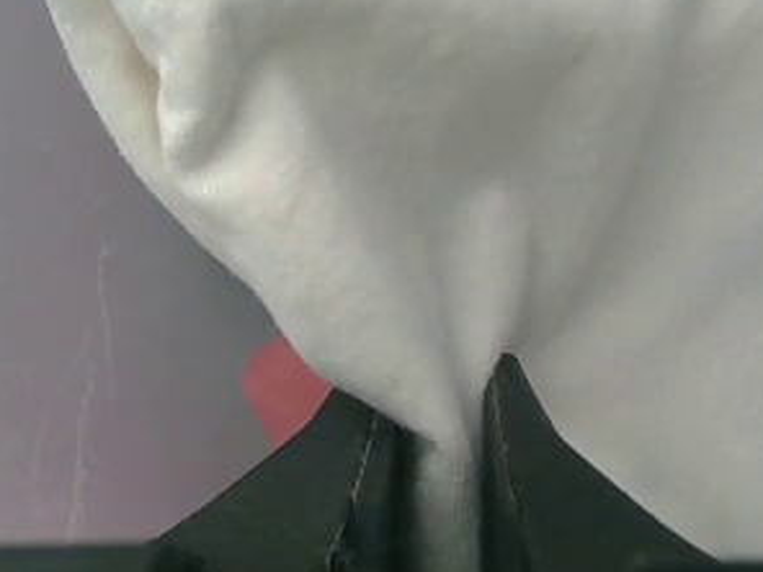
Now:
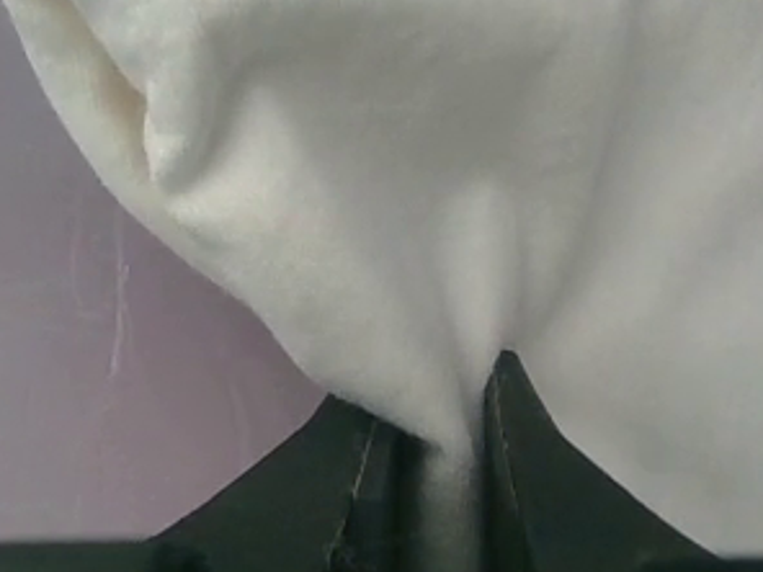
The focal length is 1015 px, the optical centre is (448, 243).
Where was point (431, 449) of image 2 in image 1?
moved
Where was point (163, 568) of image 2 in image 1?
on the gripper
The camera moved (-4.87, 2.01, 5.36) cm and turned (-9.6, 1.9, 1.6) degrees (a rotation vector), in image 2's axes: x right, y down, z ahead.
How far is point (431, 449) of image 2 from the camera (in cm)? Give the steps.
Match in image 1: it moved, so can't triangulate
Depth by eye ≈ 11.4 cm
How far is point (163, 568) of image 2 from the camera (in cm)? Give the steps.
Match in image 1: it moves with the camera, so can't triangulate
Depth by eye ≈ 3.7 cm
